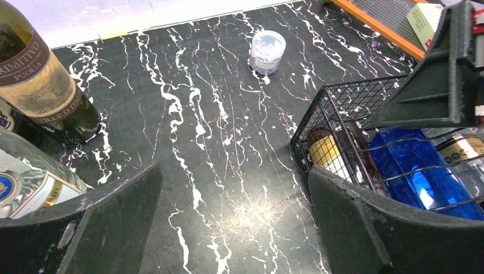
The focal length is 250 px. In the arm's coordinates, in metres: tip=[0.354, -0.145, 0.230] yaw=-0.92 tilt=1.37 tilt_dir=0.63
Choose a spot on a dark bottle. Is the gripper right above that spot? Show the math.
Dark bottle: pixel (39, 88)
Spot straight below the gripper: (221, 225)
Error right in the image ≈ -0.205 m
Error up in the image ≈ 0.118 m
Image right, in the arm's axes = (cos(yaw), sin(yaw)) = (cos(-0.92), sin(-0.92)) = (0.606, -0.796)
Image up, in the arm's axes = (-sin(yaw), cos(yaw)) = (0.796, 0.606)
Move = error right * image right + error up * image up = -0.205 * (0.606, -0.796) + 0.118 * (0.796, 0.606) = (-0.030, 0.235) m
New position = tip + move = (0.354, -0.145) + (-0.030, 0.235) = (0.324, 0.090) m
Distance to move = sqrt((-0.030)^2 + 0.235^2) = 0.237 m
Lined up (within 0.02 m)? 0.237 >= 0.02, so no
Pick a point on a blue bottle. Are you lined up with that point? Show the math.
Blue bottle: pixel (427, 189)
Spot straight below the gripper: (221, 225)
Error right in the image ≈ 0.261 m
Error up in the image ≈ 0.036 m
Image right, in the arm's axes = (cos(yaw), sin(yaw)) = (cos(-0.92), sin(-0.92)) = (0.606, -0.796)
Image up, in the arm's axes = (-sin(yaw), cos(yaw)) = (0.796, 0.606)
Move = error right * image right + error up * image up = 0.261 * (0.606, -0.796) + 0.036 * (0.796, 0.606) = (0.187, -0.186) m
New position = tip + move = (0.354, -0.145) + (0.187, -0.186) = (0.541, -0.331) m
Distance to move = sqrt(0.187^2 + (-0.186)^2) = 0.264 m
Lined up (within 0.02 m)? 0.264 >= 0.02, so no
